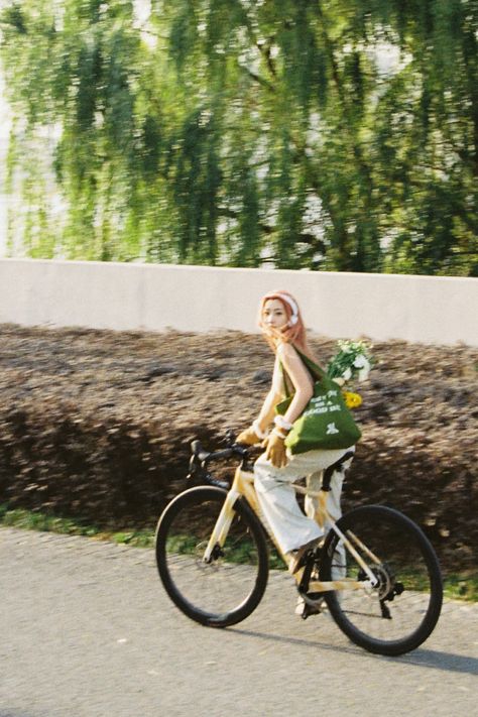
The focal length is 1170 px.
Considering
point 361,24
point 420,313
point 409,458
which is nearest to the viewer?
point 409,458

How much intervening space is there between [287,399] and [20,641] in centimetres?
167

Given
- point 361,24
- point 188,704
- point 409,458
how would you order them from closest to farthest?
1. point 188,704
2. point 409,458
3. point 361,24

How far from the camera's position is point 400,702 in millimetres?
4668

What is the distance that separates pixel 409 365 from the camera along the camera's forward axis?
9047mm

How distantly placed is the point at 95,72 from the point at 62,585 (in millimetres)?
8816

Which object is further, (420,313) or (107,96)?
(107,96)

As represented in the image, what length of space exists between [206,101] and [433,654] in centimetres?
934

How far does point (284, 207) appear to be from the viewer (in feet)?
43.3

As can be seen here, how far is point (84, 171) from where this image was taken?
14.0 m

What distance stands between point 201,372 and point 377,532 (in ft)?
12.9

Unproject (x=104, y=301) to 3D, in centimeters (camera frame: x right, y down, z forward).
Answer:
(-140, -60, 1220)

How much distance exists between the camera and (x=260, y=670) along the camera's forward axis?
16.5ft

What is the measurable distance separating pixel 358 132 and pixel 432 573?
904cm

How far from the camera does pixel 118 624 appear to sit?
5.61 m

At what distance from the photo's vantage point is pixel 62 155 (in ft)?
46.2

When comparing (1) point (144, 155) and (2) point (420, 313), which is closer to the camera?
(2) point (420, 313)

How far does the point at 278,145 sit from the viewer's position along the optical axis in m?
13.0

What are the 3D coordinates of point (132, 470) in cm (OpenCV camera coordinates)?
(-65, 68, 715)

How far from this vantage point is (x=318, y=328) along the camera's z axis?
11.0 metres

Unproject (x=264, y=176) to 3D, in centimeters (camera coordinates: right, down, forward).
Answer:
(29, -205, 1319)

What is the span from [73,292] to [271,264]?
8.10ft

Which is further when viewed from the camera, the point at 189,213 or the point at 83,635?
the point at 189,213
